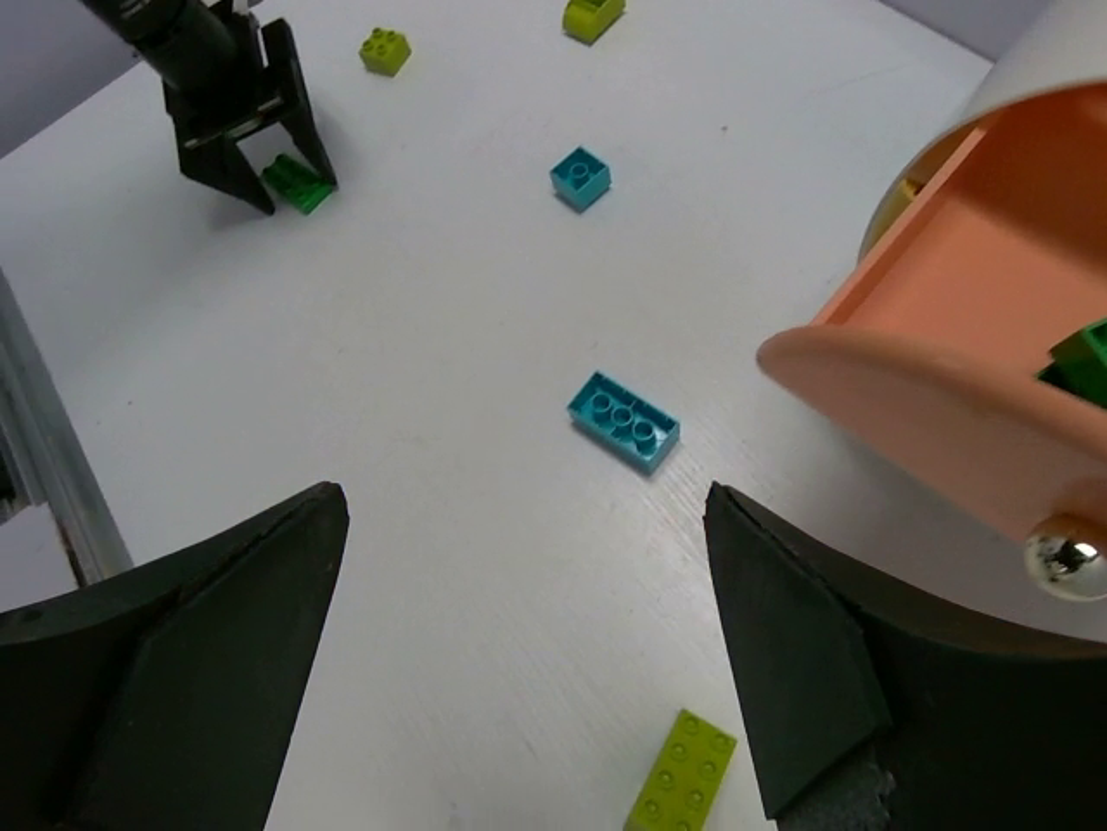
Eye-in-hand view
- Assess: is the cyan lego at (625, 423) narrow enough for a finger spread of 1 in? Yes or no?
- No.
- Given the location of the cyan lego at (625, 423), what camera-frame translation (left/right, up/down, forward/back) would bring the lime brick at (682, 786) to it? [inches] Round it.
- Left 1 in, up 7 in and forward 4 in.
